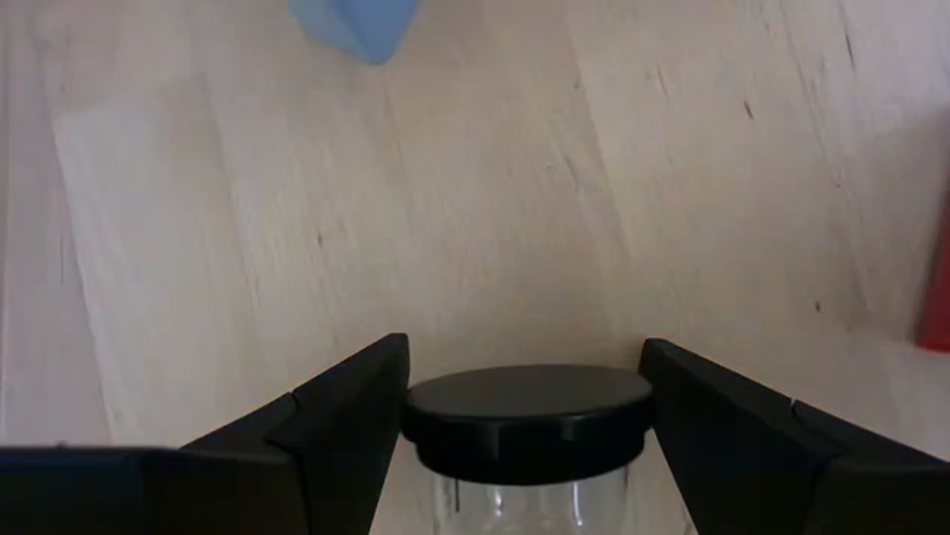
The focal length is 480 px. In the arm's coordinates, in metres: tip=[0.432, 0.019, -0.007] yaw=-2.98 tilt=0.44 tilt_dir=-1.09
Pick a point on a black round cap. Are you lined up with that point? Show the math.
Black round cap: at (527, 413)
Spot straight below the gripper: (523, 356)
Error right in the image ≈ 0.003 m
Error up in the image ≈ -0.005 m
Image right, in the arm's axes = (cos(yaw), sin(yaw)) = (cos(-2.98), sin(-2.98)) = (-0.987, -0.161)
Image up, in the arm's axes = (-sin(yaw), cos(yaw)) = (0.161, -0.987)
Move = error right × image right + error up × image up = 0.003 × (-0.987, -0.161) + (-0.005) × (0.161, -0.987) = (-0.004, 0.004) m
Goal = tip + move = (0.432, 0.019) + (-0.004, 0.004) = (0.428, 0.023) m
Length of the move = √((-0.004)² + 0.004²) = 0.006 m
Lined up (within 0.02 m)? 0.006 < 0.02, so yes
